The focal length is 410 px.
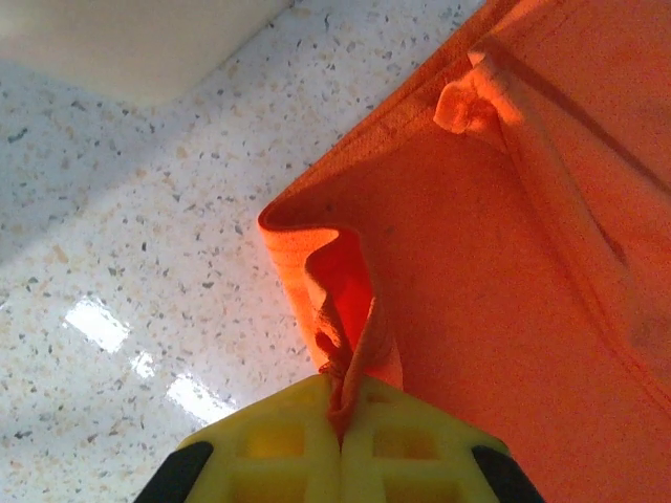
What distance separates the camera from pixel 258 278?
0.550 ft

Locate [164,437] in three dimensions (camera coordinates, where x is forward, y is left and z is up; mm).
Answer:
(174, 74, -80)

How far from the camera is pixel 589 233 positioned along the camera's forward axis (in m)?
0.161

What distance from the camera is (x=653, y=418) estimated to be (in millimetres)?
201

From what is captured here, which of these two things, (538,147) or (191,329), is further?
(191,329)

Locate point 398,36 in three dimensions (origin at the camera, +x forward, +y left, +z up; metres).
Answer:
(0.158, -0.025, 0.084)

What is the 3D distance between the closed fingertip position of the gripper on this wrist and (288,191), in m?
0.092

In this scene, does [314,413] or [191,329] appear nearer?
[314,413]

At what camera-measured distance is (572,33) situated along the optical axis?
16.4 cm

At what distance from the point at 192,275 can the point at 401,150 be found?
0.320 feet

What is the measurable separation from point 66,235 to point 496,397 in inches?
7.72

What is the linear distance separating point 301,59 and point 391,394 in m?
0.128

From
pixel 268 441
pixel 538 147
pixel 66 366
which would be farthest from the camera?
pixel 66 366

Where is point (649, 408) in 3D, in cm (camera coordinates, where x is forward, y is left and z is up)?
(20.0, -15.5, -7.8)

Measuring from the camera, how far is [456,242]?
0.570 ft

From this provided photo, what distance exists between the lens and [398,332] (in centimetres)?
17.7

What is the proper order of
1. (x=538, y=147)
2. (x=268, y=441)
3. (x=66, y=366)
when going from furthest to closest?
(x=66, y=366)
(x=538, y=147)
(x=268, y=441)

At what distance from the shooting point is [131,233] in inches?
6.20

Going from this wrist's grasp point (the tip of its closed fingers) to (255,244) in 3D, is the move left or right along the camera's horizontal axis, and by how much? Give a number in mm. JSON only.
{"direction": "left", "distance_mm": 34}

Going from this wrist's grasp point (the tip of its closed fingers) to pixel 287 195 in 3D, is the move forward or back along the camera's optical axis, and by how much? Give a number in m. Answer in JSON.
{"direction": "forward", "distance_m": 0.068}

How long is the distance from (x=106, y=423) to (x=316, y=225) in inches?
4.77

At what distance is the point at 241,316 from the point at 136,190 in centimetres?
6.4

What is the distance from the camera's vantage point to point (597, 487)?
205mm

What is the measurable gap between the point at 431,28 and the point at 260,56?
6.8 cm

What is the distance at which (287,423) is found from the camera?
0.070 metres

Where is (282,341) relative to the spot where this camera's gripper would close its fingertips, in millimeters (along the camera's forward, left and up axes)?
(81, 24, -4)
